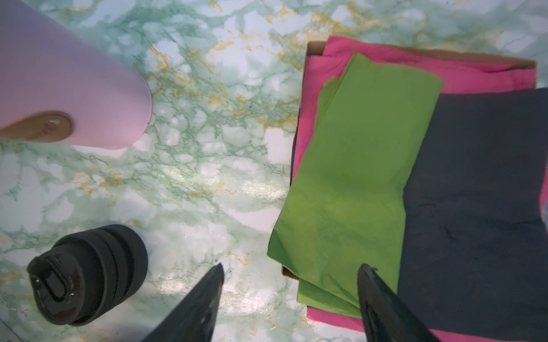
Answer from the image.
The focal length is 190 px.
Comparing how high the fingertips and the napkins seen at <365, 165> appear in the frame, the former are lower.
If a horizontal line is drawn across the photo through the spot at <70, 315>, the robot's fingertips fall above it.
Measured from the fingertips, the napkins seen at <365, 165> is 12 centimeters away.
